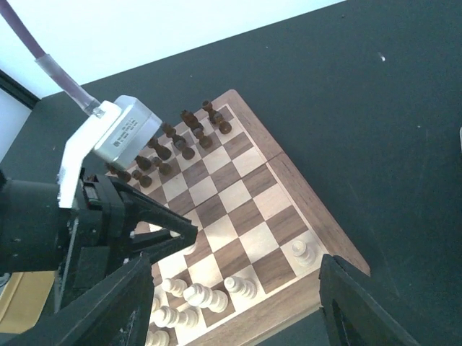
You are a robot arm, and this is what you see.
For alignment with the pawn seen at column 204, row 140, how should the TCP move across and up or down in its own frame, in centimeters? Left 4 cm, then down 4 cm.
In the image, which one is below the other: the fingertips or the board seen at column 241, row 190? The fingertips.
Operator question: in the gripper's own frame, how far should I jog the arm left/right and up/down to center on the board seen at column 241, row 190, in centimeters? Right 1 cm, then down 8 cm.
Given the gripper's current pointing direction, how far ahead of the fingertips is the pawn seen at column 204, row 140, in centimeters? Around 26 cm.
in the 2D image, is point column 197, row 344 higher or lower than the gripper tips Lower.
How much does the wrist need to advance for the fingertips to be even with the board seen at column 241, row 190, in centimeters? Around 19 cm.
